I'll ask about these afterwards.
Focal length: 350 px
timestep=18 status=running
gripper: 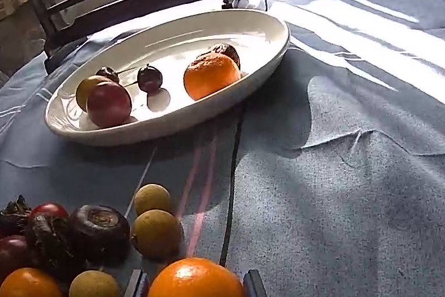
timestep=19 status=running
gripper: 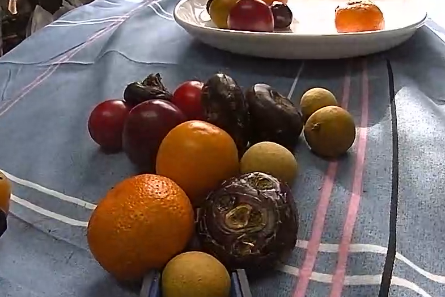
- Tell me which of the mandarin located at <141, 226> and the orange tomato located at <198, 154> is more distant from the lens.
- the orange tomato
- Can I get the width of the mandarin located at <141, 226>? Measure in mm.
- 43mm
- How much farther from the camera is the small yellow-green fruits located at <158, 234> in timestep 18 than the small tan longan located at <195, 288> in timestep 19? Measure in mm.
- 69mm
